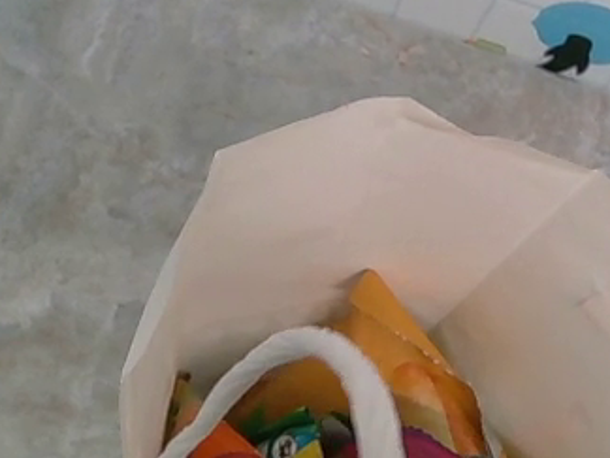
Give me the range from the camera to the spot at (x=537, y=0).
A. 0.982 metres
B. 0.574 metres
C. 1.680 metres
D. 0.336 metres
B
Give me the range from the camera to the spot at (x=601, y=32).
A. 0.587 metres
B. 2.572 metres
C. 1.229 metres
A
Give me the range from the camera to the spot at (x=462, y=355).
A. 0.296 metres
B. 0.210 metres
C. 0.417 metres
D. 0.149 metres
A
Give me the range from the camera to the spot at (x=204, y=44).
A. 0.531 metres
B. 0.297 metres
A
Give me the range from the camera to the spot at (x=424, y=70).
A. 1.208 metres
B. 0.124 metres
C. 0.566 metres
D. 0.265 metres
C
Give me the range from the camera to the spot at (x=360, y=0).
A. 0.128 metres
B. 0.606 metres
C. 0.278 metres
B
